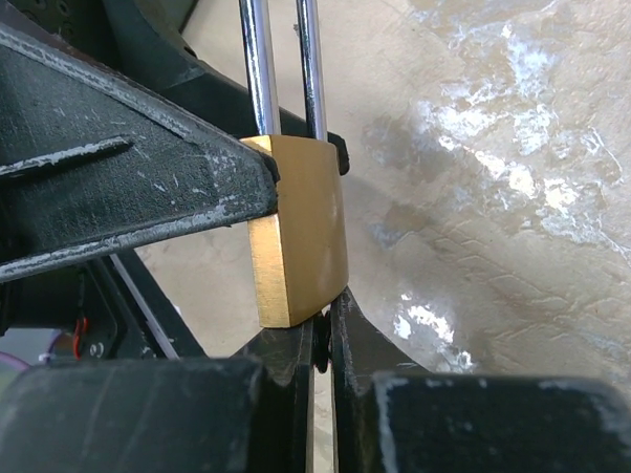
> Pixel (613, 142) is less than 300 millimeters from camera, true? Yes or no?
yes
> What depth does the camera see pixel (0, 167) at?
around 96 millimeters
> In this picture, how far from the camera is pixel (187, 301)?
around 322 millimeters
